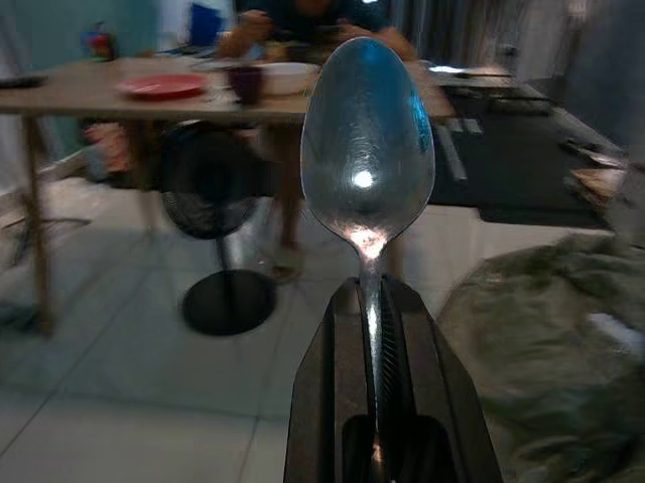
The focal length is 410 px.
Of the point at 543,375 and the point at 381,229, which lies nearer to the camera?
[1] the point at 543,375
[2] the point at 381,229
Answer: 2
Give the depth of the spoon located at 367,151 relative to the camera.
[1] 2.5 inches
[2] 4.8 inches
Answer: 2
Please report the distance between the lens and the point at 579,338.
[1] 122.6 inches
[2] 23.9 inches
[3] 71.1 inches
[4] 41.2 inches
Answer: 2
Now find how far the spoon located at 367,151 is from the point at 402,314.
[1] 1.5 inches
[2] 2.3 inches
Answer: 2
In this picture, how far from the camera is the point at 262,27?
[1] 94.6 inches
[2] 391.1 inches
[3] 192.4 inches
[4] 46.5 inches
Answer: 4
